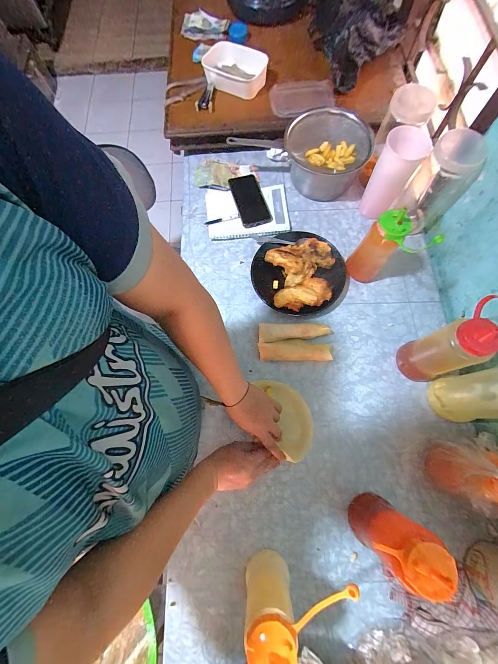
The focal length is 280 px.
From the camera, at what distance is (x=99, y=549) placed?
1.097ft

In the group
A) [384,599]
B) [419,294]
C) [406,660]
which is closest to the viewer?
[406,660]

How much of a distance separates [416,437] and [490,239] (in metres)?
0.41

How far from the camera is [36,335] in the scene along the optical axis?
0.16 meters

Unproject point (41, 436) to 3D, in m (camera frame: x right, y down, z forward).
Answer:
(-0.134, 0.067, 0.182)

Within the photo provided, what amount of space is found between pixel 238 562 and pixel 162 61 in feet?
8.96

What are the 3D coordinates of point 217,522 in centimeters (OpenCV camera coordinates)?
(-6.1, 36.4, 53.8)

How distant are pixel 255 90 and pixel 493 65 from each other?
0.51m

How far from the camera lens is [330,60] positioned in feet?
2.24

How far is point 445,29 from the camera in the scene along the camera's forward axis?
27.40 inches

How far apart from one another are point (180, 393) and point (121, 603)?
21.6 centimetres

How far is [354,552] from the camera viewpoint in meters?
0.52

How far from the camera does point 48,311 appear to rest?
0.548 ft

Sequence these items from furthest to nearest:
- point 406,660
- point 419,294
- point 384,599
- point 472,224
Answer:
point 419,294 > point 472,224 > point 384,599 > point 406,660

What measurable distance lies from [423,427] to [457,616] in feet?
0.97

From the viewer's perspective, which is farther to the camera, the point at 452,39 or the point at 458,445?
the point at 452,39

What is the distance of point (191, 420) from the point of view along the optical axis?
1.361 ft

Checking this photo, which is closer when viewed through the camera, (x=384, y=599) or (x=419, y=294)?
(x=384, y=599)

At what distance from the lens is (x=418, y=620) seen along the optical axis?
46.0cm

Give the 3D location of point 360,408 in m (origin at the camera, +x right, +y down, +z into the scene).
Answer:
(0.236, 0.162, 0.596)

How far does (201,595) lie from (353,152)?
3.264 ft

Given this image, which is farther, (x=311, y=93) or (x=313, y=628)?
(x=311, y=93)

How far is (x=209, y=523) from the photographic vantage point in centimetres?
53.6
